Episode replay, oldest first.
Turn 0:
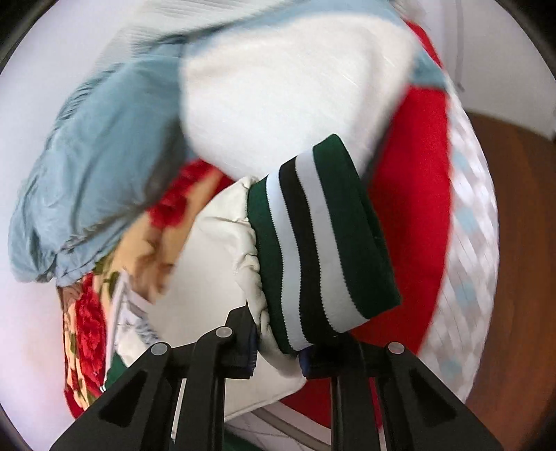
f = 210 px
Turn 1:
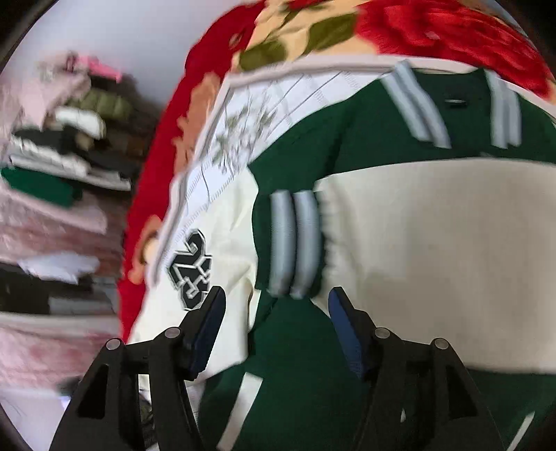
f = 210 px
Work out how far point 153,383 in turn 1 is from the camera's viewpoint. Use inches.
1.6 in

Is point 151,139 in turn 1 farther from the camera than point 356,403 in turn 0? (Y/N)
Y

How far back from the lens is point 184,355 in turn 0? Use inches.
2.5 in

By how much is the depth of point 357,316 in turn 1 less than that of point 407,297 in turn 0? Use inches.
3.4 in

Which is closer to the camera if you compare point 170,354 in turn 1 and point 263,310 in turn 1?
point 170,354 in turn 1

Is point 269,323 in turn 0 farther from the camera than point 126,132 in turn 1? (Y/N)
N

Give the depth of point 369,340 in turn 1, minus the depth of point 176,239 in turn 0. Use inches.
-10.5 in

